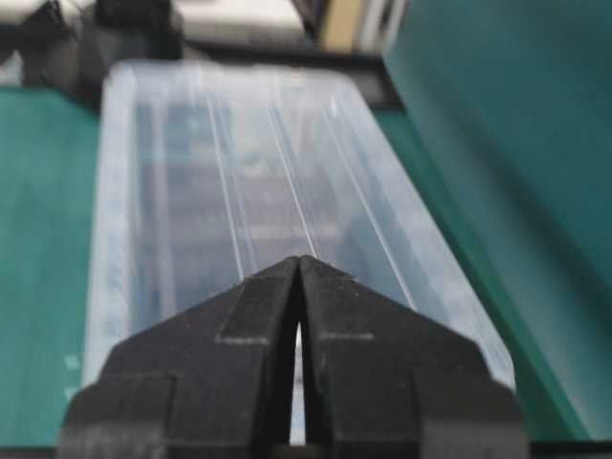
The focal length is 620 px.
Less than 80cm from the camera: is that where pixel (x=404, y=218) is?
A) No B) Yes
B)
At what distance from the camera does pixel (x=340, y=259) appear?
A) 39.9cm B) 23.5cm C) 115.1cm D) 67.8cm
A)
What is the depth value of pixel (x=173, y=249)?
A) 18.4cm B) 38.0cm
B)
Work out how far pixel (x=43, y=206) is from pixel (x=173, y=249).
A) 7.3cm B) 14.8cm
B)
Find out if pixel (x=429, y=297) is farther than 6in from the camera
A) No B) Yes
B)
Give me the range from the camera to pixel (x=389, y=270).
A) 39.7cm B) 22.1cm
A)
